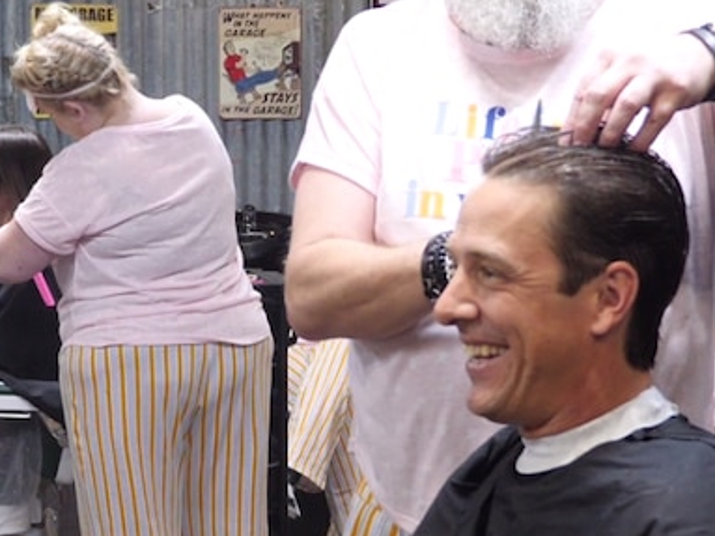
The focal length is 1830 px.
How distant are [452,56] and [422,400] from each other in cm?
40

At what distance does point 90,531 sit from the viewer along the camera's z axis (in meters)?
4.11

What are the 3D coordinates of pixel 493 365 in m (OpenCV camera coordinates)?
(0.13, 0.10, 1.80)

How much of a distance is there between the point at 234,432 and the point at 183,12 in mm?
3520

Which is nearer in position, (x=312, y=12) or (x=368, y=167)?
(x=368, y=167)

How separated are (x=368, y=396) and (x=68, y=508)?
186 inches

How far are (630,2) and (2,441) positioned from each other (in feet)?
8.81

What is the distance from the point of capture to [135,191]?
157 inches

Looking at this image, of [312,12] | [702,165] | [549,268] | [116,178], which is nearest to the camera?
[549,268]

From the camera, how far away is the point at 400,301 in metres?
1.98

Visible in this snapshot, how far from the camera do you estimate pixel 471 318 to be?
5.83ft

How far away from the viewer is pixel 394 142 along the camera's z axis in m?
2.12

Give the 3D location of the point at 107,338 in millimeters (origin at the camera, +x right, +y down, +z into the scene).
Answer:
(-536, 153, 3979)

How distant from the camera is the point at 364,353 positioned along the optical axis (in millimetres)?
2152

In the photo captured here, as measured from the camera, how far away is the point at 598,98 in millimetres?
1732

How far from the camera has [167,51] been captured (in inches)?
290

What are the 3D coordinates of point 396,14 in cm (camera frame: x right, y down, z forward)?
(5, -30, 221)

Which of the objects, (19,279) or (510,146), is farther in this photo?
(19,279)

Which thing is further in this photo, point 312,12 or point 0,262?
point 312,12

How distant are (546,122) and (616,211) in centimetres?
32

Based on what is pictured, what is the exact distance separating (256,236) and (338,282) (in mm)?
4404

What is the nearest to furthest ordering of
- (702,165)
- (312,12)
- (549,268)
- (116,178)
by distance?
(549,268) → (702,165) → (116,178) → (312,12)

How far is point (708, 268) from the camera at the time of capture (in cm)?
208
